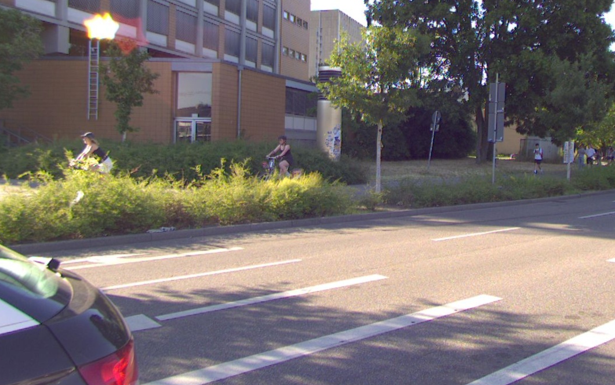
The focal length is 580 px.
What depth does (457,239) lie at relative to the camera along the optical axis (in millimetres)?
9989

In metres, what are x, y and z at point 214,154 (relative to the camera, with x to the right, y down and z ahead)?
(-3.10, -1.24, 19.54)

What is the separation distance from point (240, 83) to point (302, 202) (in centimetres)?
1663

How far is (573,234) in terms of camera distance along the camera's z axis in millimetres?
10621

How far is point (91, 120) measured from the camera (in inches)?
1132

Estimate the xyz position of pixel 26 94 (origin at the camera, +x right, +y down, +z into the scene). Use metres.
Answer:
(-12.11, -4.09, 25.57)

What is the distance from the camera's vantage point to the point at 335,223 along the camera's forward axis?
1217 cm

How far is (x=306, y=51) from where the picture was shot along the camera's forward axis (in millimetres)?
64568

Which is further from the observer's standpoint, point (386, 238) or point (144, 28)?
point (144, 28)

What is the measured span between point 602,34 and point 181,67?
22.9 m

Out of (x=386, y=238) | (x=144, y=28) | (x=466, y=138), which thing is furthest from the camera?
(x=466, y=138)

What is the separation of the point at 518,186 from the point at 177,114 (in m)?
16.3

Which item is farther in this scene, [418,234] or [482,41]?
[482,41]

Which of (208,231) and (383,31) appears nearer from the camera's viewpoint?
(208,231)

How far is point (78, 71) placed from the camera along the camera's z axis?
28.7 m

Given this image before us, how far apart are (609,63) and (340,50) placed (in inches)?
998

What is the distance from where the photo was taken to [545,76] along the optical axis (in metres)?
30.7

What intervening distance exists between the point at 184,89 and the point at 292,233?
19.6 metres

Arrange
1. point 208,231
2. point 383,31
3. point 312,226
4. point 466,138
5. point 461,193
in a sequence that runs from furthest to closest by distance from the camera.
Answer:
point 466,138 > point 461,193 > point 383,31 > point 312,226 > point 208,231

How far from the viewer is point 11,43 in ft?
85.2

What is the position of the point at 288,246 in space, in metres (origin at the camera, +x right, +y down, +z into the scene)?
(-0.28, 0.81, 9.22)

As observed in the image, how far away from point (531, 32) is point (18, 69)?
27.1m

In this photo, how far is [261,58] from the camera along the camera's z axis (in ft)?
181
